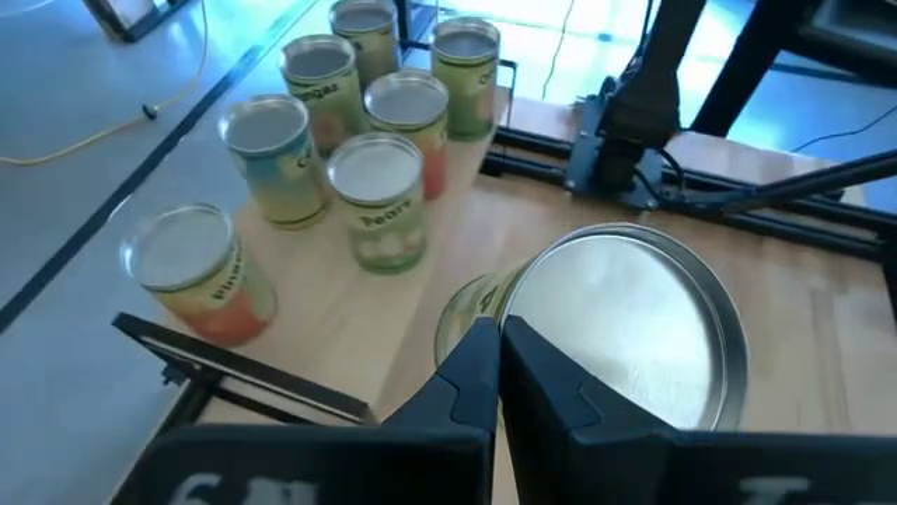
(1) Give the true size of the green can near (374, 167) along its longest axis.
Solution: 112mm.
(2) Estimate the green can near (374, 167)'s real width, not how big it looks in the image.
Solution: 60mm.
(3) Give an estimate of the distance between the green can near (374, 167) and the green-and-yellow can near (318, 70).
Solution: 142mm.
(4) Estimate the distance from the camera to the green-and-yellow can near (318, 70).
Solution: 406mm.
